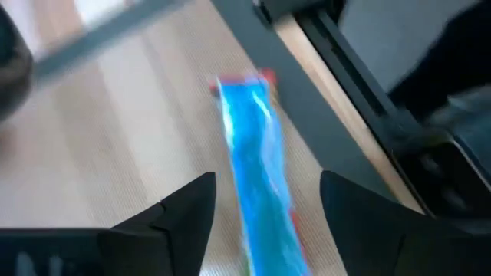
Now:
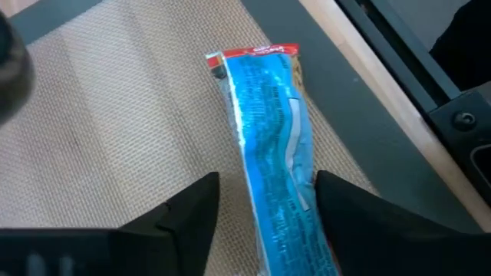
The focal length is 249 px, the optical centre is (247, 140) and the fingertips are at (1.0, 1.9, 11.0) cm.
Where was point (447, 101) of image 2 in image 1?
[385, 115]
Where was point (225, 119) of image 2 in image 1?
[221, 129]
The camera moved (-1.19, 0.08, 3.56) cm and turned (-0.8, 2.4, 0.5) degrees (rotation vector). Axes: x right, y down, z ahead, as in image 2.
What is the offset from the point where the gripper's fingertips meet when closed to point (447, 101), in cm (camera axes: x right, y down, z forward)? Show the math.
Same point in image 1: (385, 115)
Lens distortion: small
With the camera's turn undone = (385, 115) rotated by (0.8, -2.4, -0.5) degrees = (372, 111)
Disparity in x = 372 − 447 = -75 px
Pixels from centre = 372 − 247 = 125 px
Depth = (focal length × move right − pixels from centre × move ahead) / disparity = (249 × (-1.19) − 125 × 3.56) / (-75) = (-296.31 − 445) / (-75) = -741.31 / (-75) = 9.9 cm
Right of the camera ≈ 8.1 cm
Down from the camera ≈ -1.6 cm
Offset = (right, down, depth) − fingertips = (8.1, -1.6, 9.9) − (1.0, 1.9, 11.0) = (7.1, -3.5, -1.1) cm
Between the fingers? no
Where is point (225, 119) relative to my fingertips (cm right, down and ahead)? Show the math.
Same point in image 1: (221, 129)
Lens distortion: small
With the camera's turn undone = (221, 129) rotated by (0.8, -2.4, -0.5) degrees = (210, 126)
Disparity in x = 210 − 225 = -15 px
Pixels from centre = 210 − 247 = -37 px
Depth = (focal length × move right − pixels from centre × move ahead) / disparity = (249 × (-1.19) − (-37) × 3.56) / (-15) = (-296.31 − (-131.72)) / (-15) = -164.59 / (-15) = 11.0 cm
Right of the camera = (x − centre x) × depth / focal length = (225 − 247) × 11.0 / 249 = -1.0 cm
Down from the camera = (y − centre y) × depth / focal length = (119 − 140) × 11.0 / 249 = -0.9 cm
Offset = (right, down, depth) − fingertips = (-1.0, -0.9, 11.0) − (1.0, 1.9, 11.0) = (-2.0, -2.8, 0.0) cm
Between the fingers? no
